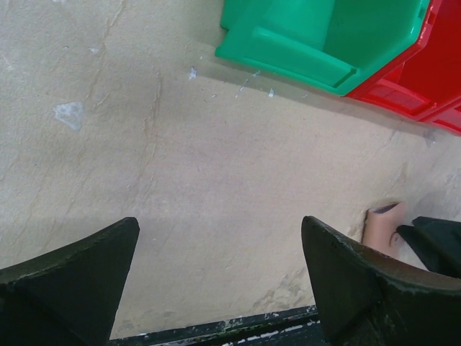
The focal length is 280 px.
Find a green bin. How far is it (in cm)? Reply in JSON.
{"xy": [328, 45], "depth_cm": 24.2}
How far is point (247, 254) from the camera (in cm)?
27.8
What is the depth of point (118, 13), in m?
0.169
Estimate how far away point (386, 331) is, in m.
0.068
